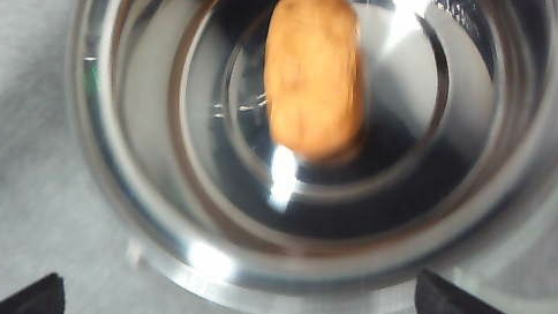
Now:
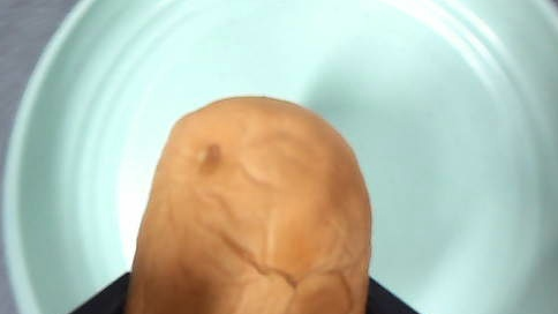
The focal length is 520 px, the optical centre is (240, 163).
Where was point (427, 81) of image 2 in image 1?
out of view
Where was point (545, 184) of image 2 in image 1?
out of view
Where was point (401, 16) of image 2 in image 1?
out of view
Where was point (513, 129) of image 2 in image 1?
out of view
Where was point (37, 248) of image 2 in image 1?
out of view
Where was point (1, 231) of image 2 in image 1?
out of view
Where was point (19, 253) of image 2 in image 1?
out of view
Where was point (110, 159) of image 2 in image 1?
out of view
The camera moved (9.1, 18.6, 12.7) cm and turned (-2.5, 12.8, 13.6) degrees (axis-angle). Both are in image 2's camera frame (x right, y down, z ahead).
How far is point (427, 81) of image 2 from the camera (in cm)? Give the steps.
In image 1: out of view, so can't triangulate
Depth ≈ 18.7 cm
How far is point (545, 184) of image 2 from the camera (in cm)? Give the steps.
In image 1: out of view, so can't triangulate
Depth ≈ 17.7 cm
